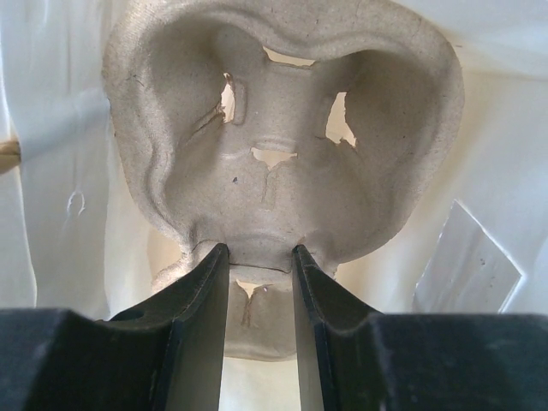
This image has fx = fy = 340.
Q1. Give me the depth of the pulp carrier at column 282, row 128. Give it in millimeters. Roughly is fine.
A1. I'd say 143 millimeters.

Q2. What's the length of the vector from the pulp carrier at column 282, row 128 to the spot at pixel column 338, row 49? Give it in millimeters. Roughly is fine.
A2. Around 52 millimeters, point to point.

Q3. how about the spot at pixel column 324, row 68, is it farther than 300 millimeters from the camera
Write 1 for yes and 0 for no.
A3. 0

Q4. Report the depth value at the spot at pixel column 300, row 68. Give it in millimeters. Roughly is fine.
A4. That's 125 millimeters.

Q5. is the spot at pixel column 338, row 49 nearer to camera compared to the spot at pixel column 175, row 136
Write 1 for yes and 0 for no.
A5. 1

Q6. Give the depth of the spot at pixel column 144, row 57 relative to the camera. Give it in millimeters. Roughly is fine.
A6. The camera is 96 millimeters from the spot at pixel column 144, row 57.

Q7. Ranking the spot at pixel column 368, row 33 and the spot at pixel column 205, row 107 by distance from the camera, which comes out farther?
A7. The spot at pixel column 205, row 107 is deeper.

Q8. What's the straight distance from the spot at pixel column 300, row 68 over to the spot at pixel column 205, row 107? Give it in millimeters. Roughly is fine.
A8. Straight line: 39 millimeters.

